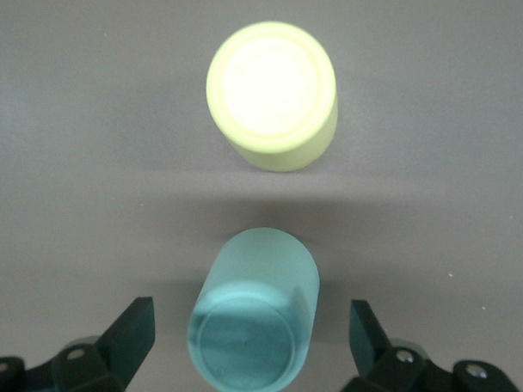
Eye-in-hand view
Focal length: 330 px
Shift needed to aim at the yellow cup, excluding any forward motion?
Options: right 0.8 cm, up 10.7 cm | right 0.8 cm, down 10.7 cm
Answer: right 0.8 cm, up 10.7 cm
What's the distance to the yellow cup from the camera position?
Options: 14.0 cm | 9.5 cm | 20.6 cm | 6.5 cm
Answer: 14.0 cm
